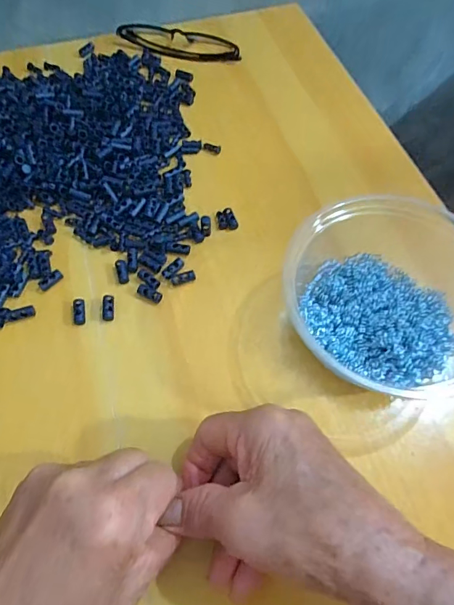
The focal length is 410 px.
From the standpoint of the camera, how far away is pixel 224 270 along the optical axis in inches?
12.61

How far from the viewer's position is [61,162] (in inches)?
13.78

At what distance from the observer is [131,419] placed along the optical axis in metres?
0.263

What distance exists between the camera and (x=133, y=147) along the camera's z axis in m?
0.367

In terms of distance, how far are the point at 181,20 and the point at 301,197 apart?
0.295m

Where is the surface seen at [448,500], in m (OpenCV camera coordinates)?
(0.131, 0.118, 0.245)

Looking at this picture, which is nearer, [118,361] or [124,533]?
[124,533]

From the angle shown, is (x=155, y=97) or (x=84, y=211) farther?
(x=155, y=97)

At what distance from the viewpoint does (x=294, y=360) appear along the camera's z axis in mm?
286

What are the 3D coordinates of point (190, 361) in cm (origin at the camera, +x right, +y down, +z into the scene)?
(-2.5, 4.1, 28.4)

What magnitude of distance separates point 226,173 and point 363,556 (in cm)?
30.3

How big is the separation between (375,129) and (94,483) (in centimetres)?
38.1

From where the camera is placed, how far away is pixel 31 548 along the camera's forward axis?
0.517 feet

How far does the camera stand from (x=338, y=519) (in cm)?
16.6

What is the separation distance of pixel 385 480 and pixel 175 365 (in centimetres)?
15.0

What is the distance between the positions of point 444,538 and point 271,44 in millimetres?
484

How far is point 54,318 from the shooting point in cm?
30.0

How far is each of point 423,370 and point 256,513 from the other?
5.66 inches

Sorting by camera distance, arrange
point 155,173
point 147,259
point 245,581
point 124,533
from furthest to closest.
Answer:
point 155,173
point 147,259
point 245,581
point 124,533

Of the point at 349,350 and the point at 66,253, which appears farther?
the point at 66,253

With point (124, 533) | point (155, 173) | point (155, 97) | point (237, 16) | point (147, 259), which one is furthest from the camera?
point (237, 16)

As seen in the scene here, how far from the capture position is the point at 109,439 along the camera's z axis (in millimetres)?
258

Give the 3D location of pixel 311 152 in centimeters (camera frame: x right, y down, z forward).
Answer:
(7.8, -13.8, 37.9)
